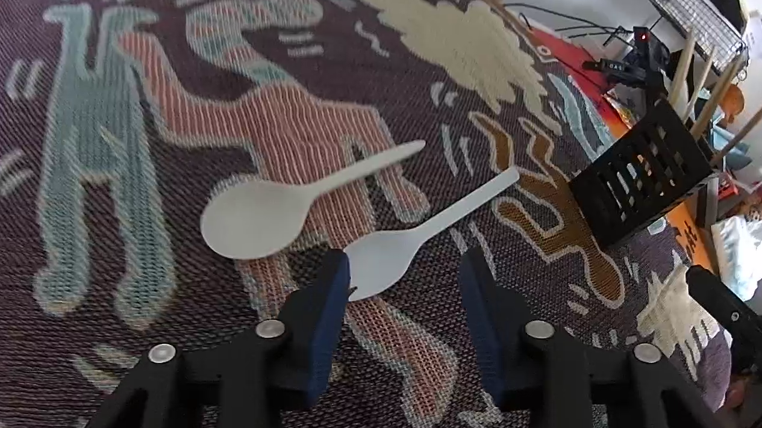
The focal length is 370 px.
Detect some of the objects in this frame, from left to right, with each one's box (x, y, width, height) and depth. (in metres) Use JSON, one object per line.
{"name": "white plastic spoon", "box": [201, 140, 224, 119], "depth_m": 0.152}
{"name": "white plastic spoon", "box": [344, 166, 176, 136], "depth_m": 0.175}
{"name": "black perforated utensil holder", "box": [569, 98, 144, 150], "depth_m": 0.242}
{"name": "wooden stick", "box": [668, 26, 28, 84], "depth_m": 0.232}

